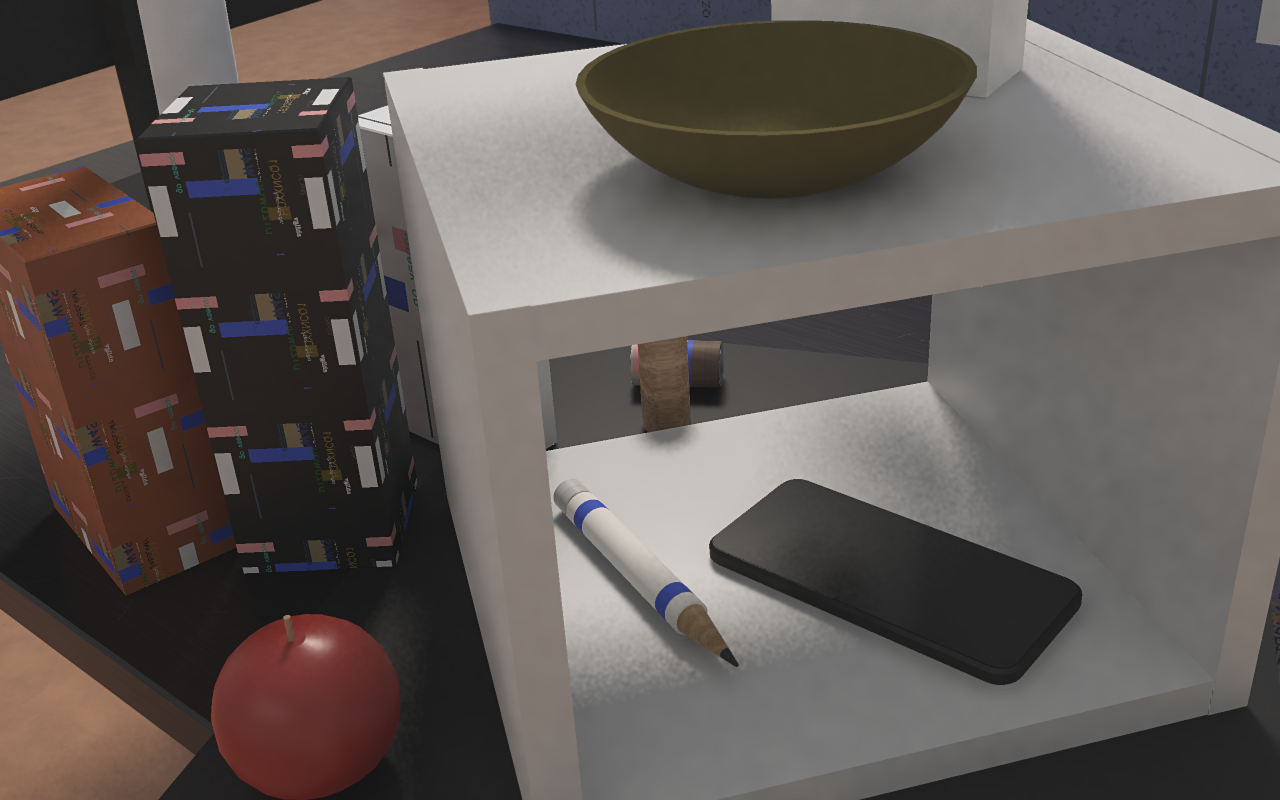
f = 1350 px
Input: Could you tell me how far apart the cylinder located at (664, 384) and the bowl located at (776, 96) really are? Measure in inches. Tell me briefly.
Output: It's about 9.7 inches.
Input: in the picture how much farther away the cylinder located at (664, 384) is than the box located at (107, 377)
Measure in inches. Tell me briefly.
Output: My estimate is 4.9 inches.
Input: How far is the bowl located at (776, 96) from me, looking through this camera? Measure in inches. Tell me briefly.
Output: Approximately 18.9 inches.
